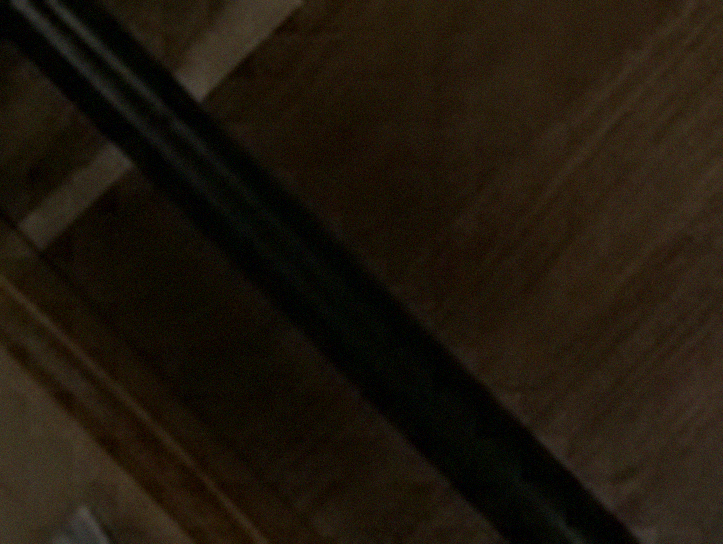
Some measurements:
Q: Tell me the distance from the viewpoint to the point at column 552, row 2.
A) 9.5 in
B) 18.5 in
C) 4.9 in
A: B
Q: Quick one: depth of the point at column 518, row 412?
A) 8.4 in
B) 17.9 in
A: B
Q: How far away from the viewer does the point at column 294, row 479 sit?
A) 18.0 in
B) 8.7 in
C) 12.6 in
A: A
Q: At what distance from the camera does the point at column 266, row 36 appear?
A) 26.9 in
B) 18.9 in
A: B
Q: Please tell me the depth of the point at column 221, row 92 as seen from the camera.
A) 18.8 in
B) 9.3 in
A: A
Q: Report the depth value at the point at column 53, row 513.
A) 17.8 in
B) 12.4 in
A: A
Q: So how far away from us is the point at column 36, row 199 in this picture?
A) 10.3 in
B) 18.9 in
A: B
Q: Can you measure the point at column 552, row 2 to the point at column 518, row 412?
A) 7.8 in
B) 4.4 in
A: B
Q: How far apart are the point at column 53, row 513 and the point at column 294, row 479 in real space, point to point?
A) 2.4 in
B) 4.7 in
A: A
